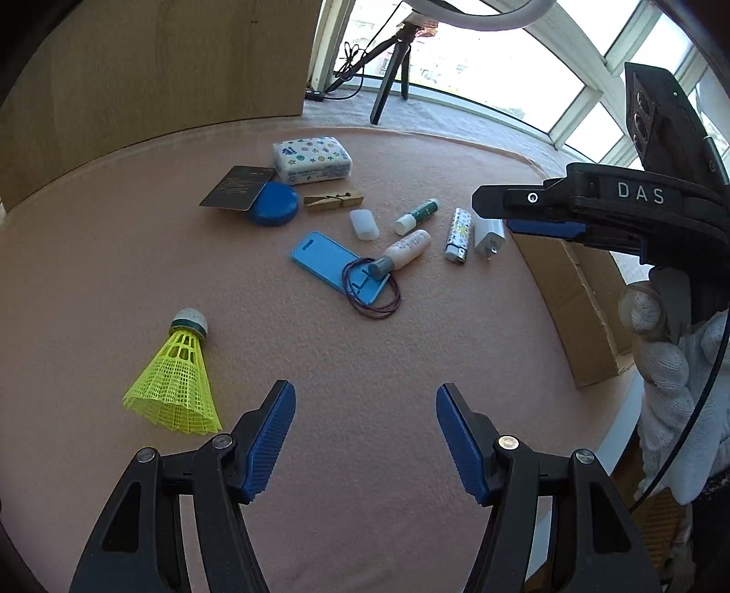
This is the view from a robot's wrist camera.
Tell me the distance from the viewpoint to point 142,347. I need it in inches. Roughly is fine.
It's about 6 in away.

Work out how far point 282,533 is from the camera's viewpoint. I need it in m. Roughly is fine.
0.14 m, roughly.

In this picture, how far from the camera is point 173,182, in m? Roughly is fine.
Roughly 0.23 m from the viewpoint.

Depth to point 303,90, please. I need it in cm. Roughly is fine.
Maybe 30 cm.

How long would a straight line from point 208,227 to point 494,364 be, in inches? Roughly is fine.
It's about 11 in.

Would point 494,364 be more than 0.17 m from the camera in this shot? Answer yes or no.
Yes.

